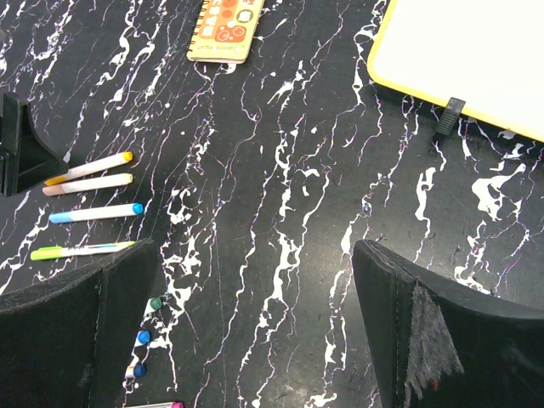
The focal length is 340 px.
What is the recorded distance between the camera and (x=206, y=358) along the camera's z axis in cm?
31.5

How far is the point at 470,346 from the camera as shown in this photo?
65 millimetres

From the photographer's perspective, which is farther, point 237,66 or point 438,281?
point 237,66

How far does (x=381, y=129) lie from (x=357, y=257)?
0.752 ft

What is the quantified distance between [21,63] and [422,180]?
1.937 ft

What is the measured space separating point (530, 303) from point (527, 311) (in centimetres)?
25.9

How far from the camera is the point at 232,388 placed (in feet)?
0.989

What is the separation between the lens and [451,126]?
287mm

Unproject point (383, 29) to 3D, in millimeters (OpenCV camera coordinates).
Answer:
(103, -165, 307)

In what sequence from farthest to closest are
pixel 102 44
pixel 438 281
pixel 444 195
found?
pixel 102 44, pixel 444 195, pixel 438 281

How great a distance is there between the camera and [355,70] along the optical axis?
0.360 m

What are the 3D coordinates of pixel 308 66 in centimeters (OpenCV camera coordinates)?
(4.1, -15.8, 37.6)

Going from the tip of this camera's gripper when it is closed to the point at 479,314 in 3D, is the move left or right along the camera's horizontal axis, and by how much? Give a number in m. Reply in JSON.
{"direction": "right", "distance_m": 0.047}

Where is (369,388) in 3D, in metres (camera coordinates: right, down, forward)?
(0.080, 0.151, 0.275)

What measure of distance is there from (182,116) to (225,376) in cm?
28.9

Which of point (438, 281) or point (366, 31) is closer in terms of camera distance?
point (438, 281)

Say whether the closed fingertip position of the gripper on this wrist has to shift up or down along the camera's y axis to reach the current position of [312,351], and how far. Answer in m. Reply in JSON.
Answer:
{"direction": "down", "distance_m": 0.110}

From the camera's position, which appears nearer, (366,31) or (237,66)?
(366,31)

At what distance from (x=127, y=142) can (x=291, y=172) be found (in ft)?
0.698

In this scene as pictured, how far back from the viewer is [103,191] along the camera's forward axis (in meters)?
0.399

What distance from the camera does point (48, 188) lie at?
0.412 m

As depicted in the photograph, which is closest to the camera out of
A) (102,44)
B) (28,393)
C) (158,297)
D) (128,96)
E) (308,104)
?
(28,393)

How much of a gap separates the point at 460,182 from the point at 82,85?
48.3cm

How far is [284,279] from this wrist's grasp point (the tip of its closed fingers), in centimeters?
17.7

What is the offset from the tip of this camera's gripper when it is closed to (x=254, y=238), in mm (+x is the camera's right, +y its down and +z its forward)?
(-10, 15, 187)

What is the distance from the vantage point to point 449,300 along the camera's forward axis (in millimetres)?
77

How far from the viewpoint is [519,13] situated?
0.258 metres
